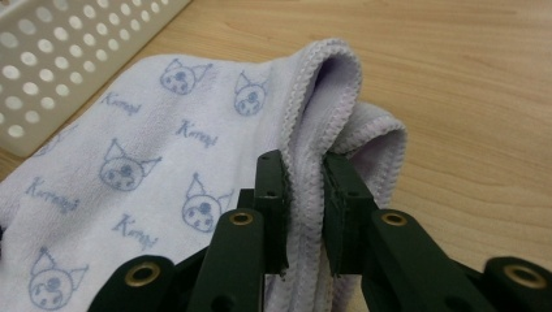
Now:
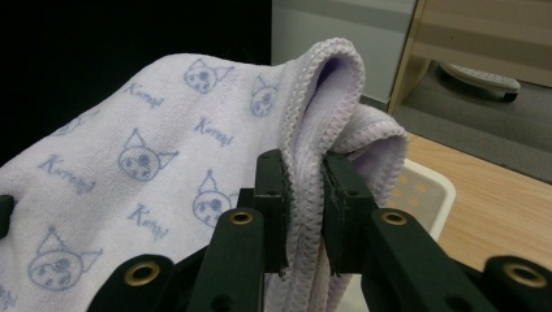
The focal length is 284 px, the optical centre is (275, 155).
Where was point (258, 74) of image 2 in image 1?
moved
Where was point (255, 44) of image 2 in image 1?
out of view
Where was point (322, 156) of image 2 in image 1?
moved
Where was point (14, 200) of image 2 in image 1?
moved
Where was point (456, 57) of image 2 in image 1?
out of view
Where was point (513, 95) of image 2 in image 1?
out of view
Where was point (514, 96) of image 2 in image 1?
out of view
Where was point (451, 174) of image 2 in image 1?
out of view
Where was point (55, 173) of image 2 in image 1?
moved
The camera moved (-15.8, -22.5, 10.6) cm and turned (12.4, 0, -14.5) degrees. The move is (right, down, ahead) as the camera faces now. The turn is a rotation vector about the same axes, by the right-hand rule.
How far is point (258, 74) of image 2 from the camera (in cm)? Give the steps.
Match in image 1: it moved, so can't triangulate
Estimated depth ≈ 15.4 cm
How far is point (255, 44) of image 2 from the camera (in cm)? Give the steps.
Match in image 1: out of view, so can't triangulate
Estimated depth ≈ 132.7 cm
